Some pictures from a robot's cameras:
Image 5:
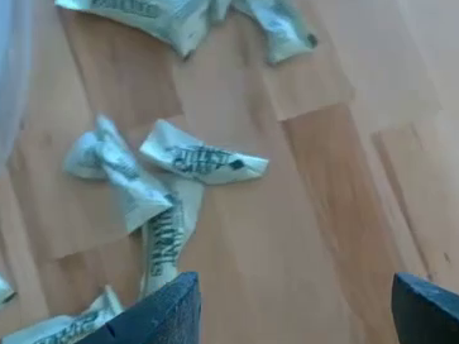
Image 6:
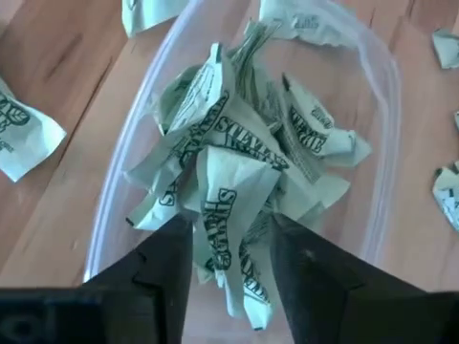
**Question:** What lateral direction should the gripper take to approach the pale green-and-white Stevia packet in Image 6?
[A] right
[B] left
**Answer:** B

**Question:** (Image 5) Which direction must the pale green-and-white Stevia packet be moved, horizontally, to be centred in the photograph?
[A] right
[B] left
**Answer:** A

